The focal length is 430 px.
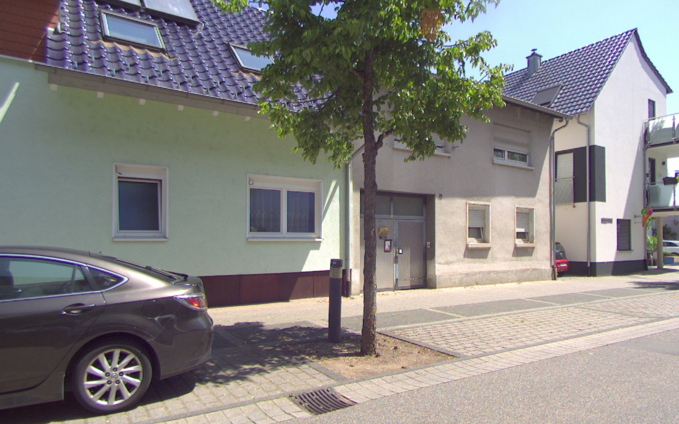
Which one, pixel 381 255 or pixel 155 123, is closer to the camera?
pixel 155 123

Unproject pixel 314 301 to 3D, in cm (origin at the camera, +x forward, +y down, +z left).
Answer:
(992, 200, 57)

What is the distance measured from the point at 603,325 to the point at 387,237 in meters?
5.95

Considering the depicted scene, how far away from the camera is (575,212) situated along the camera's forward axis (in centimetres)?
1924

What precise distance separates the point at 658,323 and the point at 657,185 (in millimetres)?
16142

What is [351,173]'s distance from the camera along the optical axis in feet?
38.0

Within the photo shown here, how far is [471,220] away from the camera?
47.6 ft

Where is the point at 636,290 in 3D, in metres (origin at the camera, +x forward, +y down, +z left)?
(12.74, 2.19, -8.55)

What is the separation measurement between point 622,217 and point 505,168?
915 centimetres

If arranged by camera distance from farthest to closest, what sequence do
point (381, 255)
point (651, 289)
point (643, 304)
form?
point (651, 289) > point (381, 255) > point (643, 304)

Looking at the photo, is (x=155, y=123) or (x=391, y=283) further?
(x=391, y=283)

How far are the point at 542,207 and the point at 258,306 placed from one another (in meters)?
12.1

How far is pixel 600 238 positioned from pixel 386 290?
12183mm

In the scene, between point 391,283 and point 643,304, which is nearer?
point 643,304

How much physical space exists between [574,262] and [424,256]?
9.72 metres

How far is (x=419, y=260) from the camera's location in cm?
1336

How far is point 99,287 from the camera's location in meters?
3.98

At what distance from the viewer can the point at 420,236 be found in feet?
43.9

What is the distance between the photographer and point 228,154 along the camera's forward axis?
9.48 meters

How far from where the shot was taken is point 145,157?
8482 millimetres

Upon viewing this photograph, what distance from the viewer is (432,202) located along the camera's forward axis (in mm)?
13259

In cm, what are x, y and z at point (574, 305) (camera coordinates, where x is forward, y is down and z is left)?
(1012, 207, -541)

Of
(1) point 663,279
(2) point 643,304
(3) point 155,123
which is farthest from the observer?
(1) point 663,279
